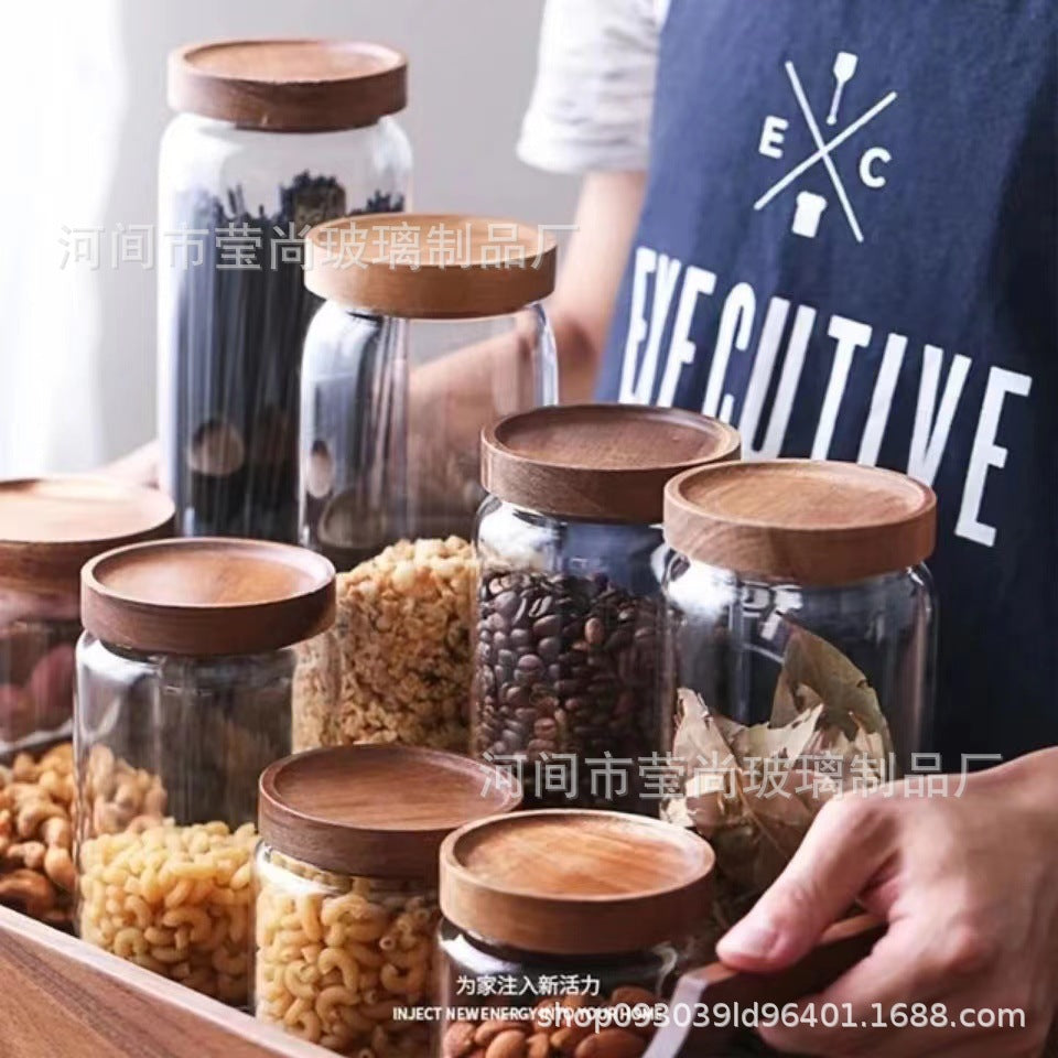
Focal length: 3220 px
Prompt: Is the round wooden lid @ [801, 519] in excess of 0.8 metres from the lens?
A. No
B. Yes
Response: B. Yes

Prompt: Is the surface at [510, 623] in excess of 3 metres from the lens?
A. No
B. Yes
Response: A. No

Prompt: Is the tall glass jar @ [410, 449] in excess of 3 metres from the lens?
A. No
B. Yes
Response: A. No

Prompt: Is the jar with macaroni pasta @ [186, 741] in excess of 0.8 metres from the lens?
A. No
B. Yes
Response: B. Yes

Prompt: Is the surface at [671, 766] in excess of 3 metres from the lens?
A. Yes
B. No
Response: B. No

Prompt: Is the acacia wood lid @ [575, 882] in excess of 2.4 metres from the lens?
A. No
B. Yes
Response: A. No

